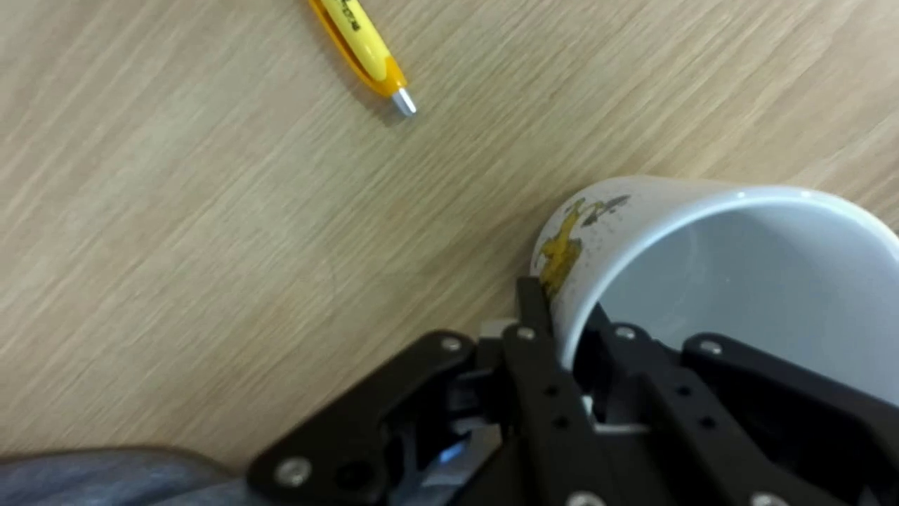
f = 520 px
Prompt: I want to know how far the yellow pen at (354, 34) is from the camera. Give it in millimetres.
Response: 173 mm.

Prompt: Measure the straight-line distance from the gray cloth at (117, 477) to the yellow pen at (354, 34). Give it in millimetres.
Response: 184 mm.

